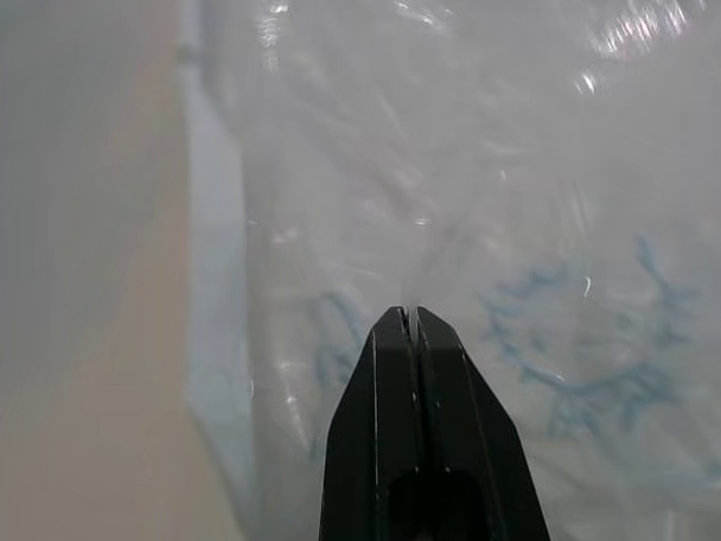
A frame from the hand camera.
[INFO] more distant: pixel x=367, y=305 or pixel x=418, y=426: Pixel x=367, y=305
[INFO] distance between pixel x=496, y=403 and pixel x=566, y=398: 2.2 inches
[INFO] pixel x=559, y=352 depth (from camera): 4.8 inches
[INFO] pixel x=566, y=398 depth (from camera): 4.7 inches
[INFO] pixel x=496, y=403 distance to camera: 2.9 inches
